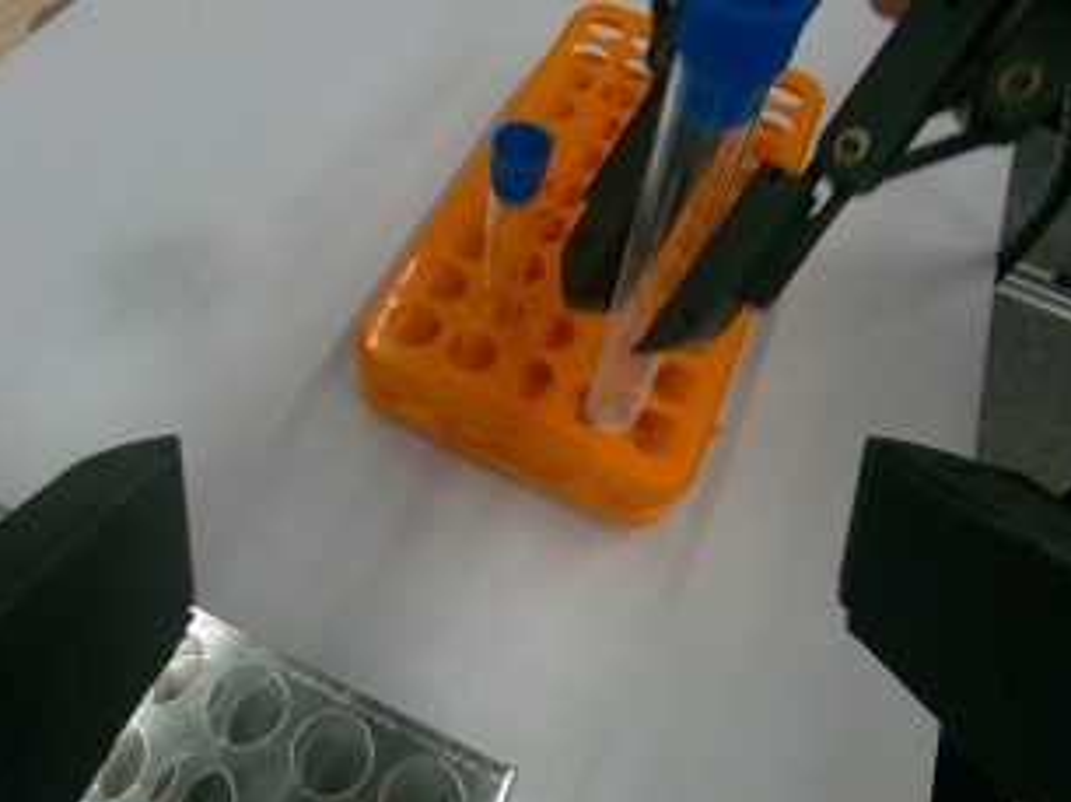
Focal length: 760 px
Measuring how far the blue cap at column 523, row 141 is from the blue-capped tube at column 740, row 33, with the tape's end hooked on the blue cap at column 523, row 141, which way does the tape run across the photo: right or left?
right

Knock the blue cap at column 523, row 141 into the blue-capped tube: which way does the blue-capped tube go on camera, right or left?
right

Would `dist(the blue cap at column 523, row 141) > dist(the blue-capped tube)` evaluate to true, with dist measured from the camera?
yes

